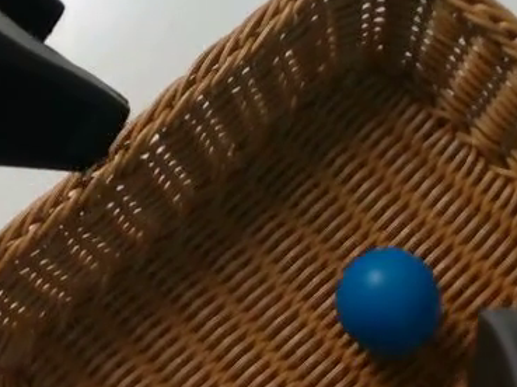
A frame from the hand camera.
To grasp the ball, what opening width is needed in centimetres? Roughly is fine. 4 centimeters
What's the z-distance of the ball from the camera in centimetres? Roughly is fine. 35 centimeters
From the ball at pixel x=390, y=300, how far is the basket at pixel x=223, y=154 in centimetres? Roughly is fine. 11 centimeters
